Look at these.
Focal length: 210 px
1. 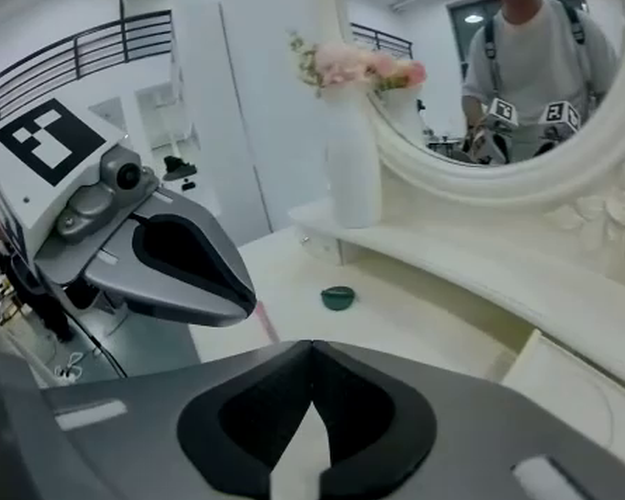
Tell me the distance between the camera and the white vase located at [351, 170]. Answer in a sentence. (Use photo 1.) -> The camera is 34.0 centimetres from the white vase located at [351, 170].
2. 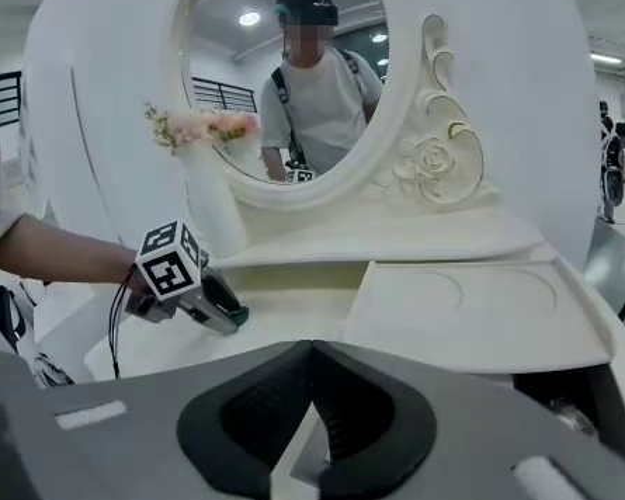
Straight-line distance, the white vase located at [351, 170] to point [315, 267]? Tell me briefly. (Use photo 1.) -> approx 20.7 centimetres
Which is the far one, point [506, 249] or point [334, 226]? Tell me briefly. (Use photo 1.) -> Looks like point [334, 226].
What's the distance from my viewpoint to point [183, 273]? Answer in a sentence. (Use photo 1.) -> The depth is 11.7 centimetres.
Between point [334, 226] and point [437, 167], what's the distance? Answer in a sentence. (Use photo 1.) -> That's roughly 20.0 centimetres.
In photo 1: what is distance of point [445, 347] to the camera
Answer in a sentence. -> That's 22.5 centimetres.
